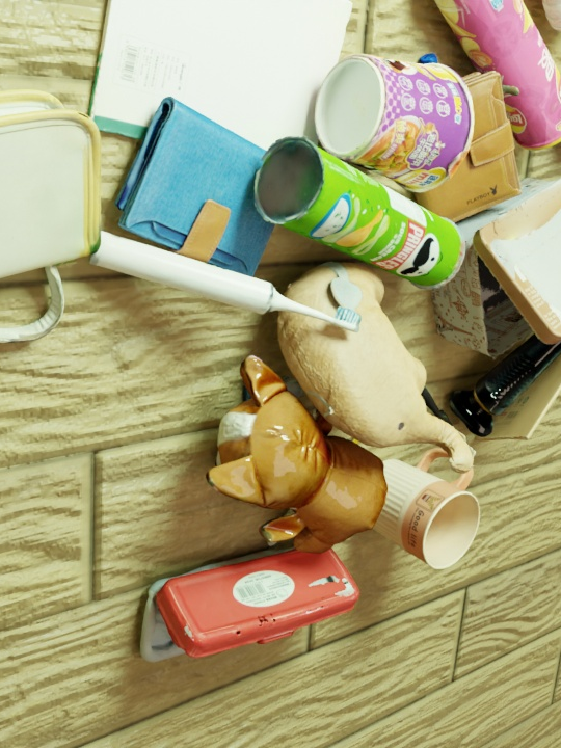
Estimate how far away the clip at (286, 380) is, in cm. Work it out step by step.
Opposite edges: (241, 392), (302, 390)
True span ≈ 5.6 cm
Span in the image = √((302 - 241)² + (392 - 390)²) = 61 px
Focal length ≈ 950 px
Distance from the camera = focal length · true span / span in the image = 950 · 5.6 / 61 = 87.2 cm
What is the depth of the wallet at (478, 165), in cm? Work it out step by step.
Opposite edges: (499, 74), (440, 215)
True span ≈ 14.7 cm
Span in the image = √((499 - 440)² + (215 - 74)²) = 153 px
Distance from the camera = focal length · true span / span in the image = 950 · 14.7 / 153 = 91.3 cm
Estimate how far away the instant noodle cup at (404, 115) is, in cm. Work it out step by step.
Opposite edges: (313, 121), (474, 121)
True span ≈ 13.5 cm
Span in the image = 474 - 313 = 161 px
Distance from the camera = focal length · true span / span in the image = 950 · 13.5 / 161 = 79.7 cm
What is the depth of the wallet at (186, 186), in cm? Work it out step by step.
Opposite edges: (129, 166), (274, 226)
True span ≈ 12.3 cm
Span in the image = √((274 - 129)² + (226 - 166)²) = 157 px
Distance from the camera = focal length · true span / span in the image = 950 · 12.3 / 157 = 74.4 cm
